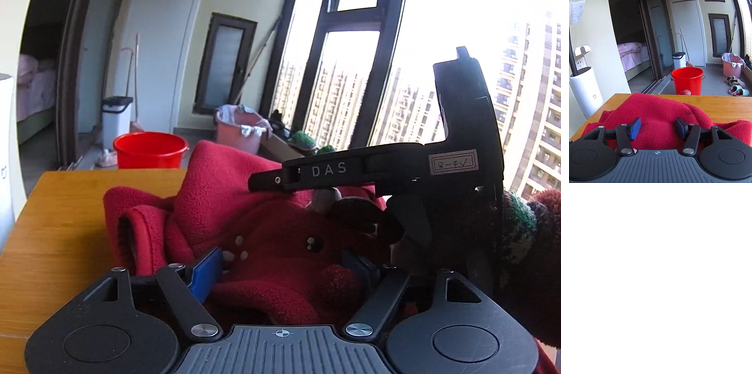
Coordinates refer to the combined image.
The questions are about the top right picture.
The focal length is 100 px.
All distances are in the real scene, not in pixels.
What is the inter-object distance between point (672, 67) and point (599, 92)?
6.375ft

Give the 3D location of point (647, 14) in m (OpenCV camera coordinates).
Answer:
(-0.180, -1.126, 1.232)

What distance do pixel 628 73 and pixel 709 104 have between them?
183.2 cm

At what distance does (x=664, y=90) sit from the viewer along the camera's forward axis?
1507mm

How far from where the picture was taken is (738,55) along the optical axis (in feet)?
5.650

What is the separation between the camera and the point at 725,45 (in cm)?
178.7

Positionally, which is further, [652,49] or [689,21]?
[689,21]

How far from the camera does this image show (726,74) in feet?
5.054

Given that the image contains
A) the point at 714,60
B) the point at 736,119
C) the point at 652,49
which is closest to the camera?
the point at 736,119

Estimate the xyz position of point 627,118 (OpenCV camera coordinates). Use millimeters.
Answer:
(-47, 39, 142)

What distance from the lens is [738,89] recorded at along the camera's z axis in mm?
1059

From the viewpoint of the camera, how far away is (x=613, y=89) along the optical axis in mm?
753

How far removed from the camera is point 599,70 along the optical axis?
61.9 centimetres

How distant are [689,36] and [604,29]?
189.0 centimetres

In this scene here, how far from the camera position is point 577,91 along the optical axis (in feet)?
0.989

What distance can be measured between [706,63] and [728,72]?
2.480 ft

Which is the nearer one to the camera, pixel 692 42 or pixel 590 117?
pixel 590 117
